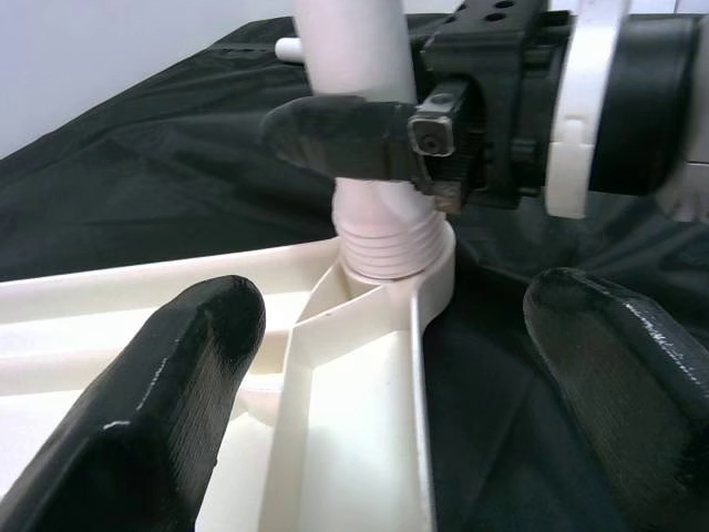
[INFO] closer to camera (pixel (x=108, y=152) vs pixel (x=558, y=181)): pixel (x=558, y=181)
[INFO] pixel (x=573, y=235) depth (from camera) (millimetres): 257
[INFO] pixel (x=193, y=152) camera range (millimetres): 440
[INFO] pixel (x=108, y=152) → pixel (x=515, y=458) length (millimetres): 497
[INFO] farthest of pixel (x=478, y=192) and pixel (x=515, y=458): pixel (x=515, y=458)
